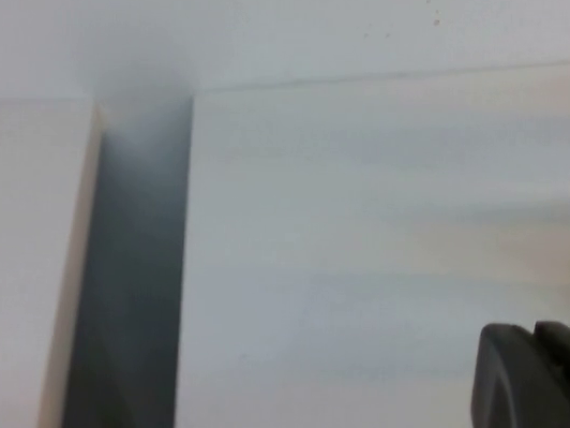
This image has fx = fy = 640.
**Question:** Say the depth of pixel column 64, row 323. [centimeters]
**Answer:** 42.2 cm

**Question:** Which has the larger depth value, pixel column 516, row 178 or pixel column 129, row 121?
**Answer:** pixel column 129, row 121

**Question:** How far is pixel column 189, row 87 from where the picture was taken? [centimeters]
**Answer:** 64.3 cm

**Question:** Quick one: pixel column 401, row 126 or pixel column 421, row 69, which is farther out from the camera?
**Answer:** pixel column 421, row 69

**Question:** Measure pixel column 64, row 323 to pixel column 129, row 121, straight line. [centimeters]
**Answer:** 29.8 cm

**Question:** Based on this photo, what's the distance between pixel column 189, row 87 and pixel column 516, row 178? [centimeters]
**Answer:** 33.3 cm

